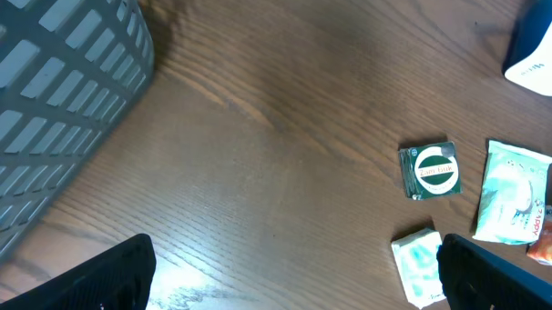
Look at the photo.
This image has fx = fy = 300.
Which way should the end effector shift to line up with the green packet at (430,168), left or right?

right

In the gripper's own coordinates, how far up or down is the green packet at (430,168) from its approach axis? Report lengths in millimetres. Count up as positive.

-102

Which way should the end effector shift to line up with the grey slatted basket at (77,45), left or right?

left

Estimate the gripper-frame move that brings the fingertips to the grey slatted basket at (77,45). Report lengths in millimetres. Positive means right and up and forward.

(-134, 49, 121)

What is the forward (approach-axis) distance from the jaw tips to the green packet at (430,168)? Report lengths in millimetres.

228

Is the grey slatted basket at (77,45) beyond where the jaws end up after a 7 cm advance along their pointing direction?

yep

